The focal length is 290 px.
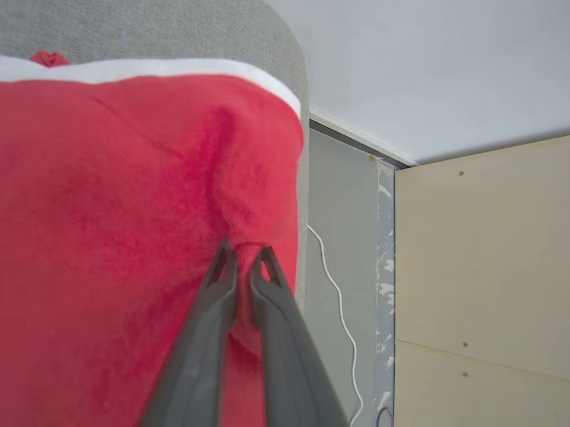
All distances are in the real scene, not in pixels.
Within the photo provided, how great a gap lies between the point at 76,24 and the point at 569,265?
89.8 cm

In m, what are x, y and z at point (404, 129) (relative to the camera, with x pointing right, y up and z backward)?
(0.307, 0.216, -0.801)

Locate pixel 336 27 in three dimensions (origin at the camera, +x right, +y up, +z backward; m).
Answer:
(0.082, 0.302, -0.501)

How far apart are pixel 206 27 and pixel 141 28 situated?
0.066 meters

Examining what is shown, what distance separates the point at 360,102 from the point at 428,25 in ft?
0.691

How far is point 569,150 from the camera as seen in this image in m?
0.694

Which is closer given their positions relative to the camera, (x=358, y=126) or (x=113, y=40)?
(x=113, y=40)

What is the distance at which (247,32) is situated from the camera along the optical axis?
0.306 metres

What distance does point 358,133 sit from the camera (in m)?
0.823

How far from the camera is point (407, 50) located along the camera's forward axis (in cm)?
54.6

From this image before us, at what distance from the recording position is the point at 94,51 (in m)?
0.190

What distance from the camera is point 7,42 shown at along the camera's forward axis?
15.4cm

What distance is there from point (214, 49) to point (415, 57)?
43.7 centimetres

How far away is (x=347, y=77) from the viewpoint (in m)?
0.616

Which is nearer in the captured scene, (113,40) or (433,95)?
(113,40)

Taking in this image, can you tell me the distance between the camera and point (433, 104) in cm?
68.4

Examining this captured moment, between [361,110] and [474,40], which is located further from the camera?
[361,110]
